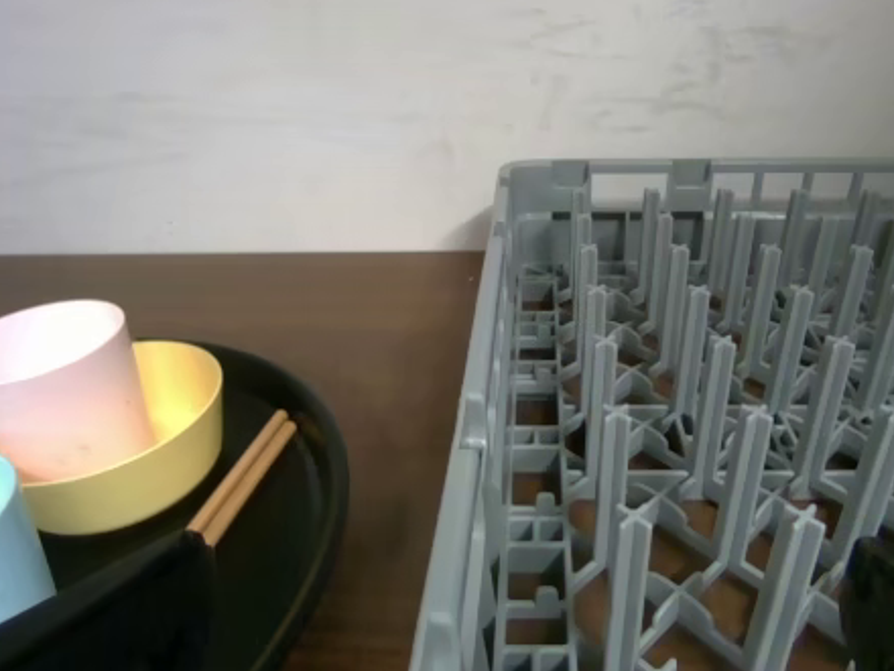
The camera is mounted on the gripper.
Compared with the jaws, the yellow bowl at (94, 503) is off to the left.
To grasp the pink cup at (49, 348), the jaws have to slide left.
Counting only the direction the gripper points, the yellow bowl at (94, 503) is ahead of the jaw tips by 7 in.
The remaining forward travel before the fingers are even with the pink cup at (49, 348) is 9 in.
